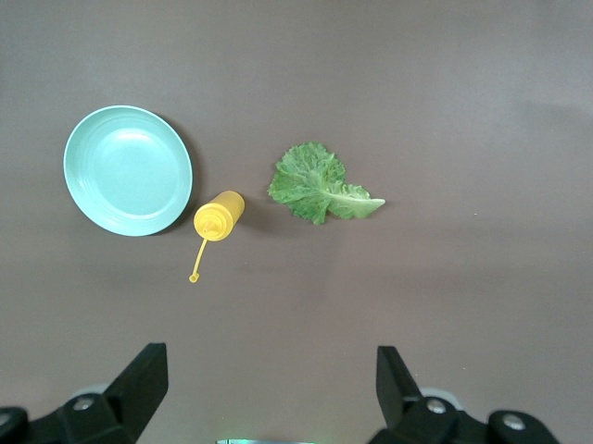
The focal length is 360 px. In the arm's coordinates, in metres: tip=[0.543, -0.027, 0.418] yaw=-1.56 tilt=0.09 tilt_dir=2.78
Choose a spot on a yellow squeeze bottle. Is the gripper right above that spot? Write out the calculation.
Yellow squeeze bottle: at (215, 219)
Going straight down, the gripper lands at: (297, 209)
Error right in the image: about -0.094 m
Error up in the image: about 0.013 m (as if seen from straight overhead; perspective puts the point's pixel below the landing spot)
Image right, in the arm's axes = (cos(yaw), sin(yaw)) = (cos(-1.56), sin(-1.56)) = (0.011, -1.000)
Image up, in the arm's axes = (-sin(yaw), cos(yaw)) = (1.000, 0.011)
Move = error right * image right + error up * image up = -0.094 * (0.011, -1.000) + 0.013 * (1.000, 0.011) = (0.012, 0.094) m
New position = tip + move = (0.543, -0.027) + (0.012, 0.094) = (0.555, 0.067) m
Distance to move = sqrt(0.012^2 + 0.094^2) = 0.095 m
Lined up (within 0.02 m)? 0.095 >= 0.02, so no
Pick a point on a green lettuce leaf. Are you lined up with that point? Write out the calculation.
Green lettuce leaf: at (308, 184)
Going straight down, the gripper lands at: (297, 209)
Error right in the image: about 0.017 m
Error up in the image: about 0.042 m
Image right, in the arm's axes = (cos(yaw), sin(yaw)) = (cos(-1.56), sin(-1.56)) = (0.011, -1.000)
Image up, in the arm's axes = (-sin(yaw), cos(yaw)) = (1.000, 0.011)
Move = error right * image right + error up * image up = 0.017 * (0.011, -1.000) + 0.042 * (1.000, 0.011) = (0.042, -0.017) m
New position = tip + move = (0.543, -0.027) + (0.042, -0.017) = (0.585, -0.044) m
Distance to move = sqrt(0.042^2 + (-0.017)^2) = 0.045 m
Lined up (within 0.02 m)? 0.045 >= 0.02, so no
